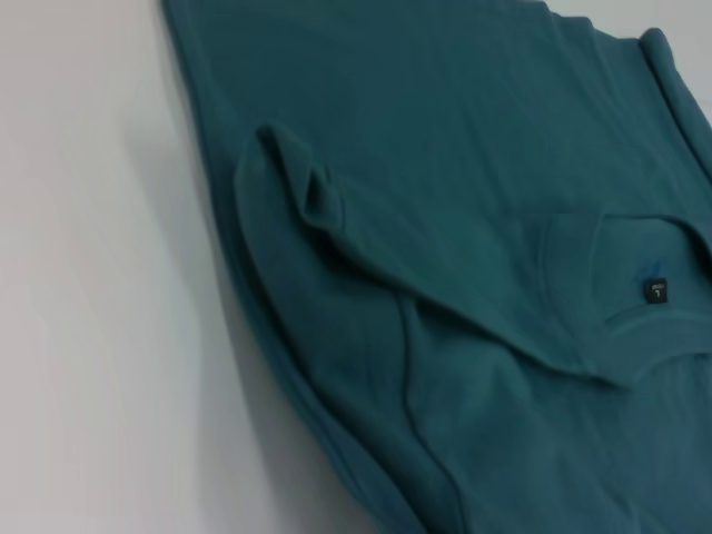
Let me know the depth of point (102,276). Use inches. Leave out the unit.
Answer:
9.5
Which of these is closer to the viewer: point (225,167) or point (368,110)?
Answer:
point (225,167)
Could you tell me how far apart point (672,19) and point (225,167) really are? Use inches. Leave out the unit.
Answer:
24.7
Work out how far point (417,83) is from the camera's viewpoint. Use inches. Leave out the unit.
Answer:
16.3
